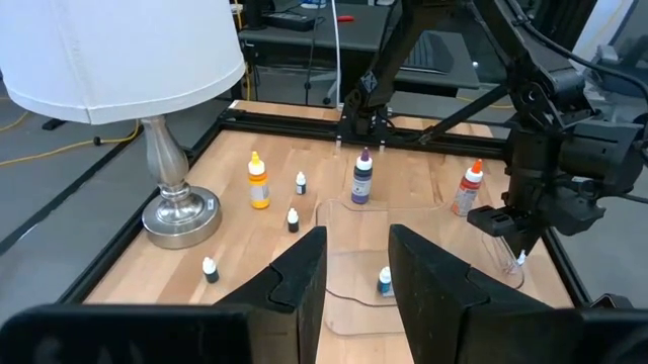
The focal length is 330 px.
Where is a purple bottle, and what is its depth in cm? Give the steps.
Position in the image: (362, 170)
Edge pixels: (359, 204), (366, 147)
Apparent size = √((366 − 359)² + (204 − 147)²) = 57 px
True size ≈ 11.5 cm
Depth = focal length × true size / apparent size = 330 × 11.5 / 57 = 66.6 cm
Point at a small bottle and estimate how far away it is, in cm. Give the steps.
Position in the image: (471, 181)
Edge pixels: (458, 215), (478, 160)
Apparent size = √((478 − 458)² + (215 − 160)²) = 59 px
True size ≈ 11.5 cm
Depth = focal length × true size / apparent size = 330 × 11.5 / 59 = 64.3 cm
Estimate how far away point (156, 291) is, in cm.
48.5
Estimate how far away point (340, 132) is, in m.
0.845
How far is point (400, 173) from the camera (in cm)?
75.0
